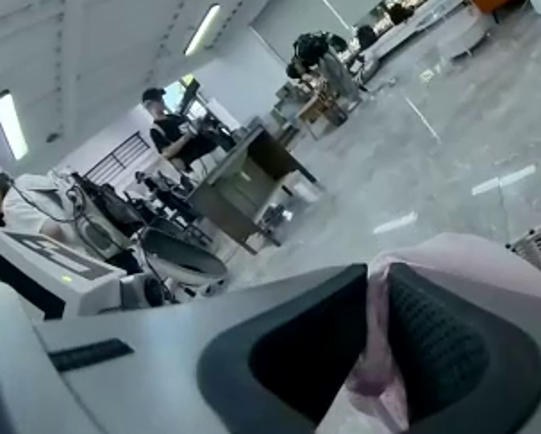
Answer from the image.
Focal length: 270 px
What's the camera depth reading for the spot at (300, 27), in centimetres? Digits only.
417

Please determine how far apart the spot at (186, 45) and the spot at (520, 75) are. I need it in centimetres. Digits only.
522

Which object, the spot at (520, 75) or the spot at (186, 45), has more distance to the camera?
spot at (186, 45)

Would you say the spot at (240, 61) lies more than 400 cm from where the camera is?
Yep.

